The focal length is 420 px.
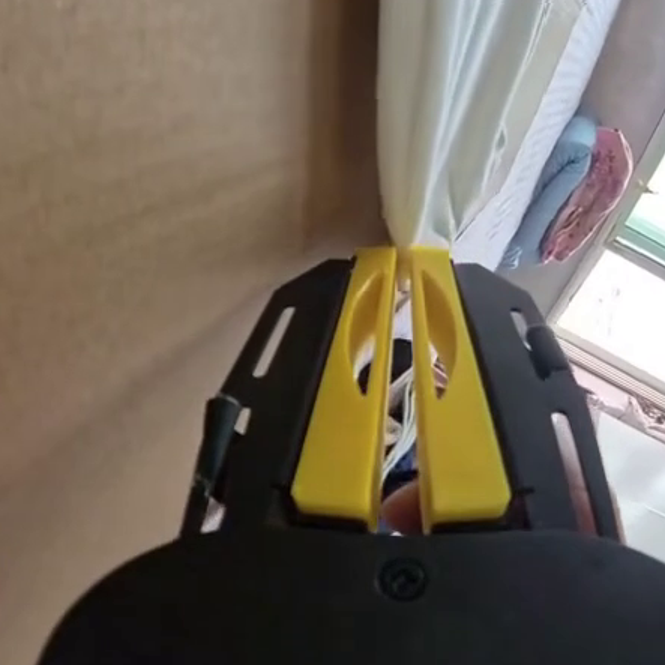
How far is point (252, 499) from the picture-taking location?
6.7cm

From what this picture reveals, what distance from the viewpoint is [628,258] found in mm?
2171

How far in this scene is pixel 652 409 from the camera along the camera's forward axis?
2.570 meters

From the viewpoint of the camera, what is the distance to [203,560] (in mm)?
55

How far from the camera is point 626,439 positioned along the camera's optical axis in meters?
2.263

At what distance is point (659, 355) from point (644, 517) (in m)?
1.270

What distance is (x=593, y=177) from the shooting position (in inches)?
54.70

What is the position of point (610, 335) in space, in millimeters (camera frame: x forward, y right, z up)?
(2647, 2000, -92)

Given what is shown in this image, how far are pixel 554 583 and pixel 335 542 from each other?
1.16 inches

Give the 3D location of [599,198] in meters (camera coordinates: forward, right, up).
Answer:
(1.475, 1.124, 0.536)

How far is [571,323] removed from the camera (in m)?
2.768

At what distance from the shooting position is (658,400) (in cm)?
258.9

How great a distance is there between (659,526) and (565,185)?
204.1cm

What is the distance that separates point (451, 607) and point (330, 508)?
2.5 centimetres

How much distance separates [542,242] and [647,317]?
1449 millimetres

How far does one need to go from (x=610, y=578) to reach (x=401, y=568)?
0.092 feet

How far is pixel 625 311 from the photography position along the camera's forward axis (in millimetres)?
2456

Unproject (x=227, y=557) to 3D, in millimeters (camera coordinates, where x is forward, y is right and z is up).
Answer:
(55, -15, -31)
